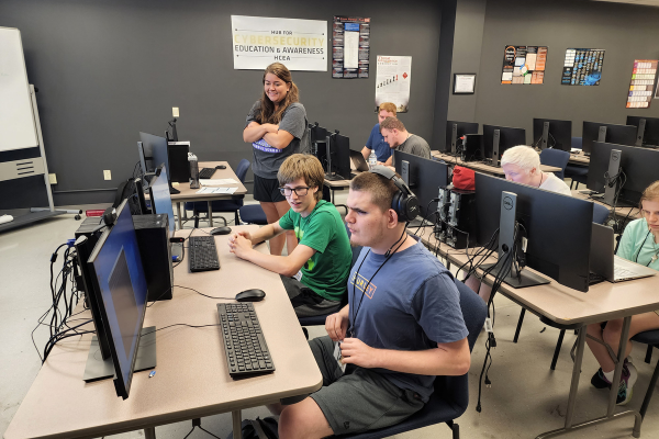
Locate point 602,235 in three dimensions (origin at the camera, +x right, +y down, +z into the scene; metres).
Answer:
(1.10, 0.06, 1.70)

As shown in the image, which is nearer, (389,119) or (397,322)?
(397,322)

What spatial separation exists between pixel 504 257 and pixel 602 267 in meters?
0.40

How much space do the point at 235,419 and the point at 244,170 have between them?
3.16 meters

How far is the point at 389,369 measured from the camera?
1267 mm

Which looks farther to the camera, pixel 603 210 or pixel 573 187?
pixel 573 187

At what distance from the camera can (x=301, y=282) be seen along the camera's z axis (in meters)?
2.04

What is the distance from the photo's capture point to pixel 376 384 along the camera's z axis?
1.32 metres

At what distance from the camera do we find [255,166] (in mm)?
3211

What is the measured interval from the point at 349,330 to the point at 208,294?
580mm

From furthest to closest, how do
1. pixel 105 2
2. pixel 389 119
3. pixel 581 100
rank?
pixel 581 100, pixel 105 2, pixel 389 119

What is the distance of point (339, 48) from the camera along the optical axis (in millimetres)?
5824

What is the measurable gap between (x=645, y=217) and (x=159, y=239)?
2191 millimetres

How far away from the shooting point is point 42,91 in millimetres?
4930

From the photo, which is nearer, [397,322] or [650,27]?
[397,322]

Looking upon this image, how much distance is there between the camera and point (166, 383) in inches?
44.6

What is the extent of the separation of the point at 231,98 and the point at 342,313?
4703 millimetres

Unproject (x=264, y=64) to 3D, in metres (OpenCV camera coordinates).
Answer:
(-0.87, -2.06, 5.59)

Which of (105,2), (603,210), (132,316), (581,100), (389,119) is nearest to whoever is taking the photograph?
(132,316)

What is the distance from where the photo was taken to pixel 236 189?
11.1 ft

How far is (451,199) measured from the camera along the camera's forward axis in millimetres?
2137

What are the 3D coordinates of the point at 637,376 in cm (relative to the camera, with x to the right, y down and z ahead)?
(156, 80, 213)

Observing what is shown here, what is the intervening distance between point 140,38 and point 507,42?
5.23 metres
